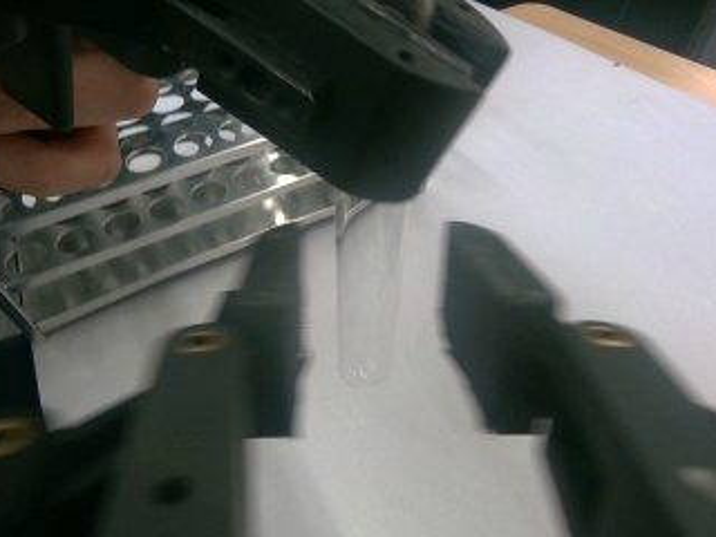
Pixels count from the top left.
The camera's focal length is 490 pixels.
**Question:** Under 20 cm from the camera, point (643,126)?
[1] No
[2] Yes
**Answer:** [1] No

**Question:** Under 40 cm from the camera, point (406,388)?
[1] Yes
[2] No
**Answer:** [1] Yes

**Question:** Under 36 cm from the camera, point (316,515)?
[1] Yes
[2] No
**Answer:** [1] Yes

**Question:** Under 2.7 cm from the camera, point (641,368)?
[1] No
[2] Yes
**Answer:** [1] No

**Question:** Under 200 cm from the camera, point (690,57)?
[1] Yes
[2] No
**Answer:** [1] Yes

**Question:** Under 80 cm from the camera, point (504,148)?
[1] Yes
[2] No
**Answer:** [1] Yes

